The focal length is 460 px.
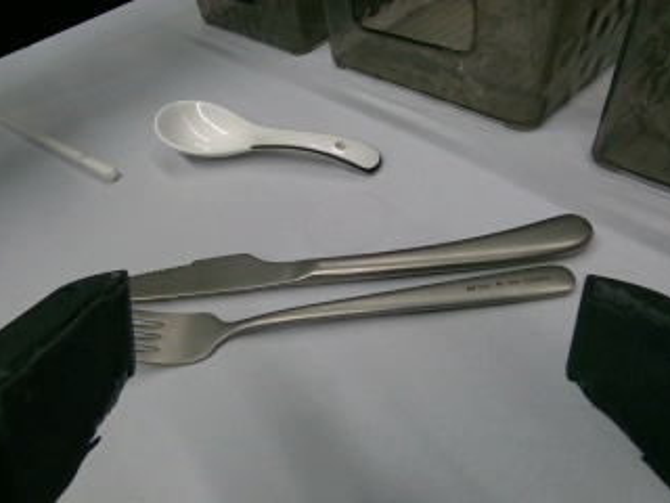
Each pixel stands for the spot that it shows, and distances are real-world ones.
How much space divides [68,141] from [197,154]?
12.9cm

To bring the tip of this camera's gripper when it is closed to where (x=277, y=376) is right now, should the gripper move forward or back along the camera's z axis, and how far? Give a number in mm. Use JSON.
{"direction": "forward", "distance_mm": 49}

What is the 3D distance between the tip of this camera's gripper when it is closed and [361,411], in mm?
59

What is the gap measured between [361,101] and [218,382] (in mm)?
184

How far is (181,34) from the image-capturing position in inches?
15.78

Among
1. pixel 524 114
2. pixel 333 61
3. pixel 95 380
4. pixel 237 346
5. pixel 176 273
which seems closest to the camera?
pixel 95 380

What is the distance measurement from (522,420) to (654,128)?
12.4 centimetres

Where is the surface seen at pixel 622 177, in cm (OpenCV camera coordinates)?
(12.0, -3.1, 19.8)

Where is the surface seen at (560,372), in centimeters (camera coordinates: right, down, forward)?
(7.0, 3.8, 14.7)

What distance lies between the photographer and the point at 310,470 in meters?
0.139

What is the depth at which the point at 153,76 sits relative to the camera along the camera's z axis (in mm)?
353

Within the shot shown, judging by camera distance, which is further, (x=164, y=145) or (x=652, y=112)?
(x=164, y=145)

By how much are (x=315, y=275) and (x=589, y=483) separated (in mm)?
110

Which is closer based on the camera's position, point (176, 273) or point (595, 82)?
point (176, 273)

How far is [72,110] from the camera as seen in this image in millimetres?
341

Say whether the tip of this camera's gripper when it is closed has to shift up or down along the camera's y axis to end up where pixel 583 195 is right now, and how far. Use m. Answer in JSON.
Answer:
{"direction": "up", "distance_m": 0.029}

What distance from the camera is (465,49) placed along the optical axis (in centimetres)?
22.4

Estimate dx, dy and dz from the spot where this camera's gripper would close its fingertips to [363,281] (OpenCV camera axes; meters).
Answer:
(0.010, 0.006, 0.072)

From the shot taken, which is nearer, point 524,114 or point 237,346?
point 237,346

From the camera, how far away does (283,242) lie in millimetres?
206

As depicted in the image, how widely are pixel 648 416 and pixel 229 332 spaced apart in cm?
13.5

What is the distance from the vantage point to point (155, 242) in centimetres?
22.1

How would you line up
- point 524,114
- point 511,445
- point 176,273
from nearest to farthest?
point 511,445
point 176,273
point 524,114

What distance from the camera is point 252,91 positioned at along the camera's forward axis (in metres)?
0.306

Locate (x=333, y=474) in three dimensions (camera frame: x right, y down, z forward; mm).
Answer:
(-1, 67, 137)

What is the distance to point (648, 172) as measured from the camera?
19.2 centimetres

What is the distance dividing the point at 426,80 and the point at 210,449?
0.212 m
